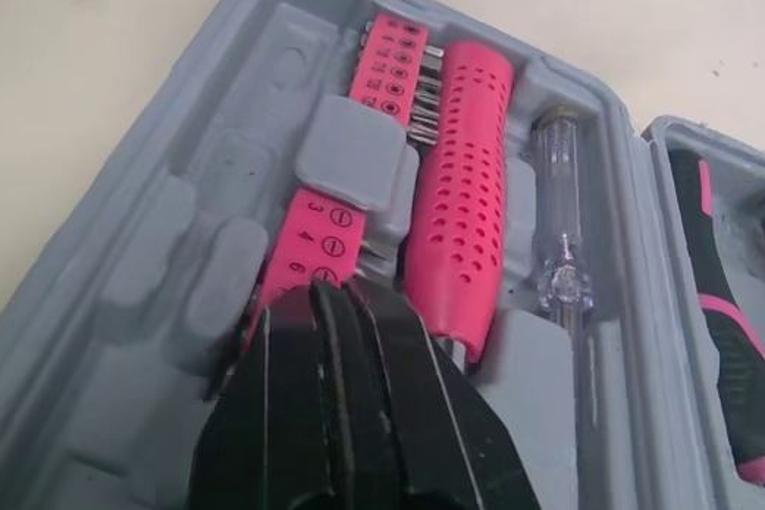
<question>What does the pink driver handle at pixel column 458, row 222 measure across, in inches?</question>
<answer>Close to 0.8 in.</answer>
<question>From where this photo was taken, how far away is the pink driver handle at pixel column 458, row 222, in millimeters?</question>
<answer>125 mm.</answer>
